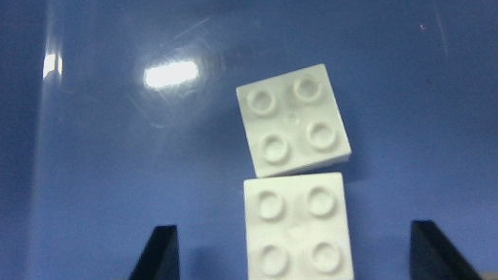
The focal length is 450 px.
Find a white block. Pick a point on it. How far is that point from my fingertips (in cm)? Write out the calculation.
Where the fingertips would meet: pixel (292, 239), depth ≈ 16.0 cm
White block: pixel (299, 245), depth ≈ 13.5 cm
Forward = object depth − fingertip depth = 13.5 − 16.0 = -2.5 cm
Right of the fingertips ≈ 0.0 cm
Down from the fingertips ≈ -0.7 cm
Distance = √(forward² + right² + down²) = √((-2.5)² + 0.0² + (-0.7)²) = 2.6 cm
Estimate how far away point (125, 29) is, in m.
0.189
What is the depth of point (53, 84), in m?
0.186
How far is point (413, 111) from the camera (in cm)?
16.2
